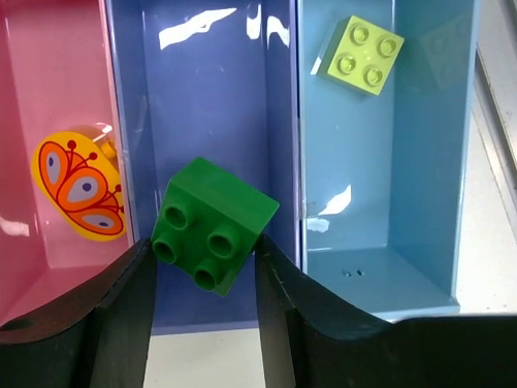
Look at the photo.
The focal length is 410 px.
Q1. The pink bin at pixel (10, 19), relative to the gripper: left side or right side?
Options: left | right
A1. left

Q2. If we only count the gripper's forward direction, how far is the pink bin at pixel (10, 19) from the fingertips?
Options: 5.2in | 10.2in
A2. 5.2in

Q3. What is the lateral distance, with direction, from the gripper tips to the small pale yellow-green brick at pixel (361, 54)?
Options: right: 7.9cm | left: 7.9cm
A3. right: 7.9cm

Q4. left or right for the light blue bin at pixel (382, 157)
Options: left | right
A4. right

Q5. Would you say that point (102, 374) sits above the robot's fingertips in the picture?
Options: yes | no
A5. no

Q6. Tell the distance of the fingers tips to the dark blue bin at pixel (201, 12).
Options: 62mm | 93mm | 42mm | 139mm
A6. 139mm

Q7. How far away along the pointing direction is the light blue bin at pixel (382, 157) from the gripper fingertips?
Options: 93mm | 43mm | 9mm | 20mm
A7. 93mm

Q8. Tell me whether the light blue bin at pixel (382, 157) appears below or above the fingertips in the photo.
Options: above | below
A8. above

